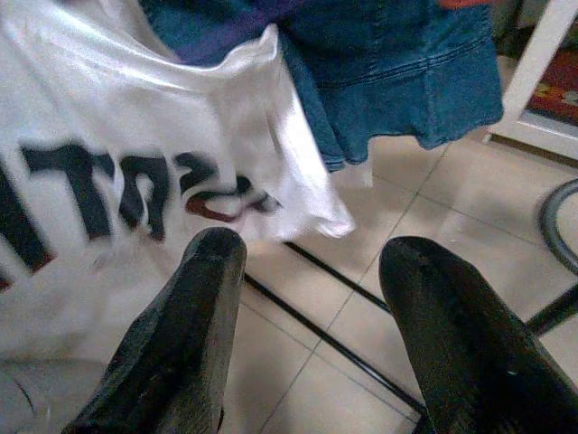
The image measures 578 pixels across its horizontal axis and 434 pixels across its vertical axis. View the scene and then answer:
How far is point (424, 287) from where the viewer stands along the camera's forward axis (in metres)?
0.08

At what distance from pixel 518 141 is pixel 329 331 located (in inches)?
28.76

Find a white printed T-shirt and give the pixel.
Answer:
(136, 190)

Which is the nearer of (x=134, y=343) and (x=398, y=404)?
(x=134, y=343)

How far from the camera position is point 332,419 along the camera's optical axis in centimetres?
67.7

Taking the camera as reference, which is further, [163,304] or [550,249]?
[550,249]

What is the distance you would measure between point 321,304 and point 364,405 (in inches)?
8.31

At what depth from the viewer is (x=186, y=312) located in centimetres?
6.4

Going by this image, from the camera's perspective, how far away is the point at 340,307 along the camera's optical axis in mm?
793

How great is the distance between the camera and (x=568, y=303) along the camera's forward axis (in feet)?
1.18

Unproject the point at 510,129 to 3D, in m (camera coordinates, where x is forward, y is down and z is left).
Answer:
(0.946, -0.216, -0.580)

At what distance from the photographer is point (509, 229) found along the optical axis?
852mm

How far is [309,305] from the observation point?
80.2 cm

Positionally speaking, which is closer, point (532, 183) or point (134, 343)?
point (134, 343)

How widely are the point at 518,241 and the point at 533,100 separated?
0.37 m

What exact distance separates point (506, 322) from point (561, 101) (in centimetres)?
107.3

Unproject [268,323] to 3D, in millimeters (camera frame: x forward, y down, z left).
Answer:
(792, 239, 41)

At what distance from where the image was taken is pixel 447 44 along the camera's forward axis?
0.38 metres
